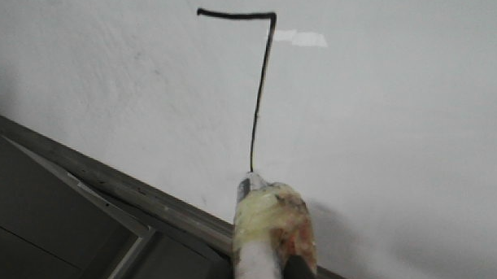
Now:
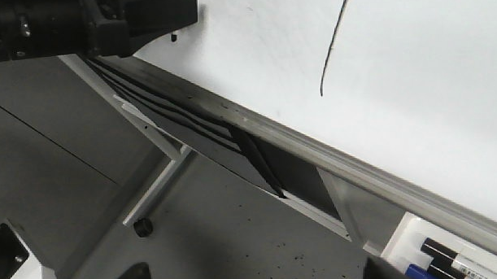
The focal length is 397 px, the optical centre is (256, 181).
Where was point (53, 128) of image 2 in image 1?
[0, 214]
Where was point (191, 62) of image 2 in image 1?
[101, 139]
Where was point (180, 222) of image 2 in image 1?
out of view
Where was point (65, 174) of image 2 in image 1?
[16, 263]
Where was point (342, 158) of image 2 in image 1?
hidden
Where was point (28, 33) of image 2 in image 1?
moved
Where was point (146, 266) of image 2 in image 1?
on the gripper
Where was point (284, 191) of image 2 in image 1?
hidden
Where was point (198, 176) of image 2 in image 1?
[169, 252]
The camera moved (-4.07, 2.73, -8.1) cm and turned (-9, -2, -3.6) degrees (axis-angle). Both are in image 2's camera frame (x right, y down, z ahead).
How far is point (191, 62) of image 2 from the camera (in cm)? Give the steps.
In image 1: (101, 139)
Lens distortion: small
Corrected for the turn = (101, 139) rotated by (9, 2, 3.6) degrees = (117, 66)
Parallax in x = 117 - 191 = -74 px
Pixels from centre = 117 - 256 = -139 px
Depth = (focal length × move right - pixels from centre × move ahead) / parallax = (397 × (-4.07) - (-139) × (-8.1)) / (-74) = (-1615.79 - 1125.9) / (-74) = -2741.69 / (-74) = 37.0 cm
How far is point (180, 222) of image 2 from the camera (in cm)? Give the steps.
In image 1: out of view, so can't triangulate
Depth by eye ≈ 134.9 cm
